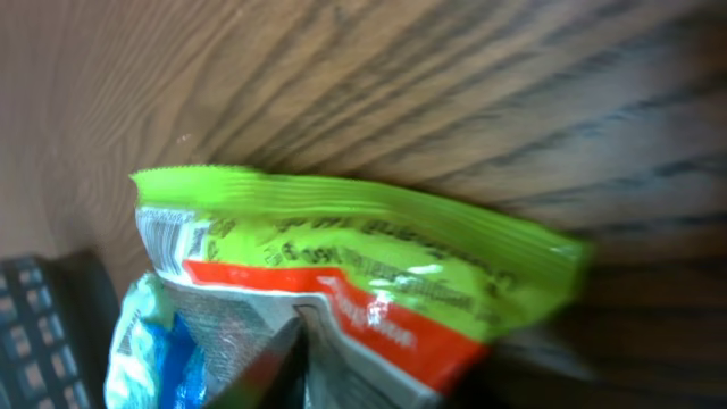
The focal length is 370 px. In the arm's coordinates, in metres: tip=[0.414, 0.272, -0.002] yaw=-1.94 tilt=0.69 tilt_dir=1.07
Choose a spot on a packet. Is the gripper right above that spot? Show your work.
Packet: at (412, 274)
Going straight down, the gripper lands at: (359, 338)
Offset right in the picture ~ 0.016 m
Offset up in the picture ~ 0.026 m
Picture right, in the arm's axes = (cos(yaw), sin(yaw)) = (cos(-1.94), sin(-1.94)) = (-0.361, -0.933)
Picture up, in the arm's axes = (-sin(yaw), cos(yaw)) = (0.933, -0.361)
Move = offset right * picture right + offset up * picture up = 0.016 * (-0.361, -0.933) + 0.026 * (0.933, -0.361) = (0.018, -0.024) m
Target = tip + move = (0.414, 0.272) + (0.018, -0.024) = (0.432, 0.248) m
Distance to move = sqrt(0.018**2 + (-0.024)**2) = 0.030 m
Lined up (within 0.02 m)? 0.030 >= 0.02, so no
